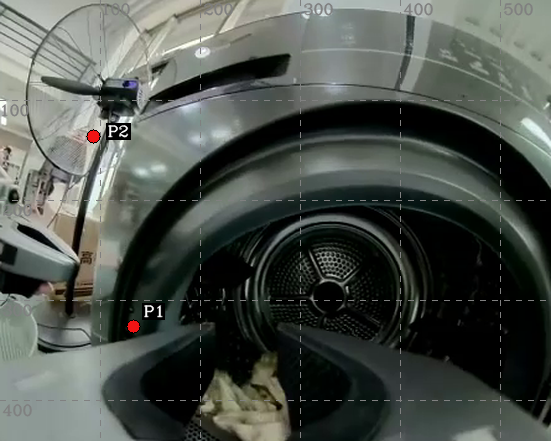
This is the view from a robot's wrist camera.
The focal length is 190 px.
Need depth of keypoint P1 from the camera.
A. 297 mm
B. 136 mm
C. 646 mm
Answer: B
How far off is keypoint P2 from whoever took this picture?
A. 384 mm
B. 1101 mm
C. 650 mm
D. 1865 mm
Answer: D
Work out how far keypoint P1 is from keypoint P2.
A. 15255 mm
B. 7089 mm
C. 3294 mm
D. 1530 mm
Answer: C
